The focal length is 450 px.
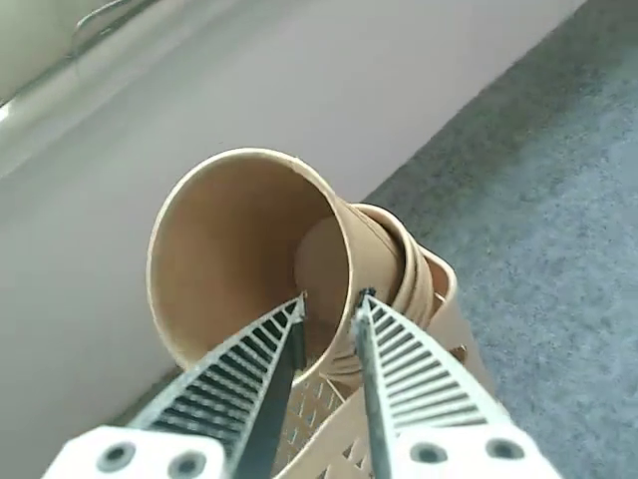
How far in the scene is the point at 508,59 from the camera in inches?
20.64

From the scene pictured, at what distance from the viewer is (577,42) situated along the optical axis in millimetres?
505

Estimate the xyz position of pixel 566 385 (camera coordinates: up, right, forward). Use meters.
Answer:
(-0.095, 0.160, 0.291)

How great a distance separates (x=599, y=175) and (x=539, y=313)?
0.142 meters

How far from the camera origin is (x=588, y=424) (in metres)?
0.272

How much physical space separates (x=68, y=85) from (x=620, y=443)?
404 mm

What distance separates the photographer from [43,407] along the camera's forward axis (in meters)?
0.418

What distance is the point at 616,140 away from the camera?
396 mm

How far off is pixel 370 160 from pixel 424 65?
4.34 inches

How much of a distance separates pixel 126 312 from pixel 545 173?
0.404 m

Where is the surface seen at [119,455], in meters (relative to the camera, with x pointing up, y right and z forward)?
(-0.035, -0.032, 0.073)

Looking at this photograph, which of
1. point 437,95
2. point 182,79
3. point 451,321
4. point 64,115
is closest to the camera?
point 451,321

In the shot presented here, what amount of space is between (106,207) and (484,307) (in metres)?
0.314

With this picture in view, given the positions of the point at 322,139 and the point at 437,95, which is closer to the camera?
the point at 322,139

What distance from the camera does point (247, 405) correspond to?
9.1 centimetres

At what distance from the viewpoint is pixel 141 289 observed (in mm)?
416

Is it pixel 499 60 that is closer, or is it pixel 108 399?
pixel 108 399

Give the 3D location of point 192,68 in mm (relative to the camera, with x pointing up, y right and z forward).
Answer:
(134, -99, 356)

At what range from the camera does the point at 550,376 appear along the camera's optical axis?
0.299m

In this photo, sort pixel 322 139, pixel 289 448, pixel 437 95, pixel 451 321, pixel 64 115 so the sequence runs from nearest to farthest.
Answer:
pixel 451 321, pixel 289 448, pixel 64 115, pixel 322 139, pixel 437 95

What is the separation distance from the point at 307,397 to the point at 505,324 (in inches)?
6.44

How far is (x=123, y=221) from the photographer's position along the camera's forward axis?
0.381 metres

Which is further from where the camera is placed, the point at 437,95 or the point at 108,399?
the point at 437,95
